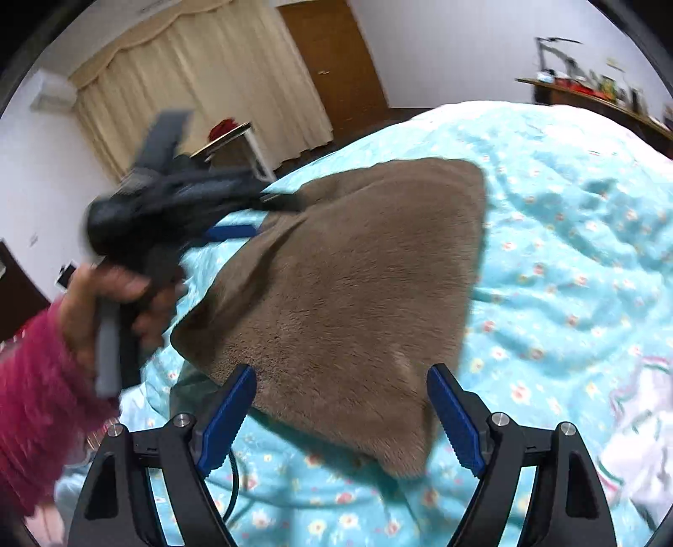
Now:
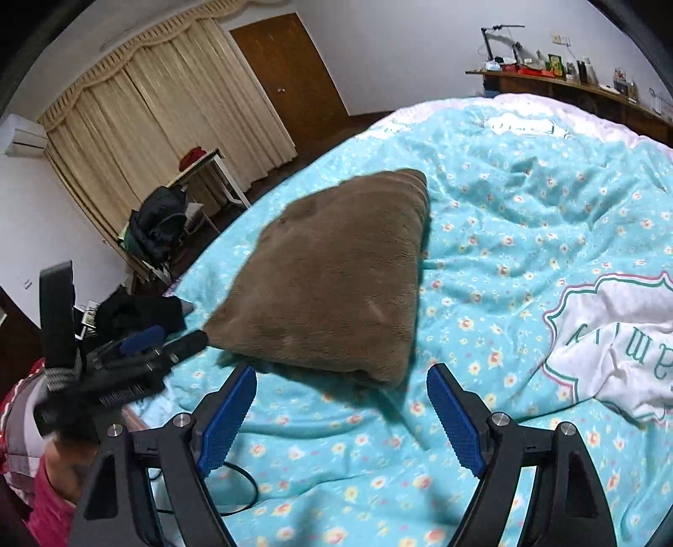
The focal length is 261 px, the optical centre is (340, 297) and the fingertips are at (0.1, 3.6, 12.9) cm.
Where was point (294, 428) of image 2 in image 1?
[263, 493]
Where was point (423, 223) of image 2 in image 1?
[478, 234]
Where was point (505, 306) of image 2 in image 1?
[567, 370]
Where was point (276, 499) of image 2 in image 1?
out of view
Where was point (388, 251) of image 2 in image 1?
[431, 267]
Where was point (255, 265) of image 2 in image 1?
[247, 257]
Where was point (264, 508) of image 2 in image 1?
out of view
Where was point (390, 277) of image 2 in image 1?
[428, 302]
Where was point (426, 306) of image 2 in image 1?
[471, 356]
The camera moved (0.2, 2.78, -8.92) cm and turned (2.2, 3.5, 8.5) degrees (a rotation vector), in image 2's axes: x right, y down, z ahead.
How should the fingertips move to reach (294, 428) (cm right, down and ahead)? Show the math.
Match in image 1: (263, 493)
Lens distortion: too large to triangulate
Depth by eye ~ 22.1 cm
Right of the camera ~ -4.3 cm
Down from the camera ~ 12.3 cm
Offset = (right, down, depth) - fingertips = (-4.3, 12.3, 22.1) - (0.1, 3.6, 12.9) = (-4.4, 8.7, 9.2) cm
Between the fingers? no
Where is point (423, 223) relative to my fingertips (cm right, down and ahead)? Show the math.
Match in image 1: (478, 234)
Lens distortion: too large to triangulate
Depth by eye ~ 31.3 cm
Right of the camera ~ 10.6 cm
Down from the camera ~ -9.5 cm
Offset = (right, down, depth) - fingertips = (10.6, -9.5, 31.3) - (0.1, 3.6, 12.9) = (10.5, -13.1, 18.4) cm
Between the fingers? no
